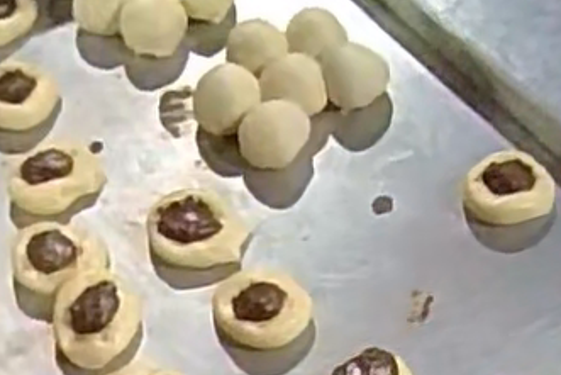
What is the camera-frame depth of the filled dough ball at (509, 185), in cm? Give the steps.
Edge pixels: (462, 190), (556, 190)
Physical size parallel to the image plane: about 5.9 cm
Apparent size = 556 - 462 = 94 px
Focal length: about 1020 px
Distance from the camera = focal length * physical size / apparent size = 1020 * 5.9 / 94 = 64.0 cm
